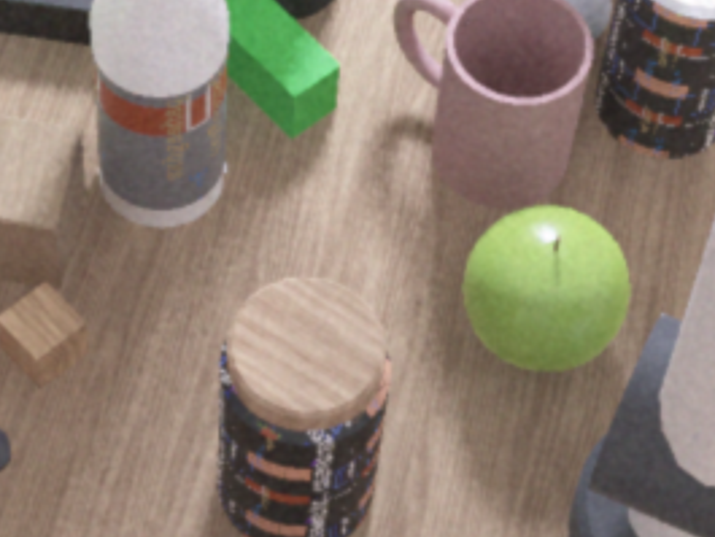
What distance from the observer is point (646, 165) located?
3.999ft

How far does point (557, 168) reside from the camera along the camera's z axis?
1192 millimetres

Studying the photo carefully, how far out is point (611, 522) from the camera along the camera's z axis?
1.08 metres

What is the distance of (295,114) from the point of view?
119.8 centimetres

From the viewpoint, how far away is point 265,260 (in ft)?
3.87

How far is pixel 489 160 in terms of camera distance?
1169 millimetres

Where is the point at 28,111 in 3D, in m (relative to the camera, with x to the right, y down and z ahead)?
(-0.157, -0.074, 1.215)

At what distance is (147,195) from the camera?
3.817 feet

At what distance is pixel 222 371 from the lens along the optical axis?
102.4 centimetres

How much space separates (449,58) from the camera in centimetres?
113.8

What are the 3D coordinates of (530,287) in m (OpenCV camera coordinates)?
(0.075, 0.008, 1.107)
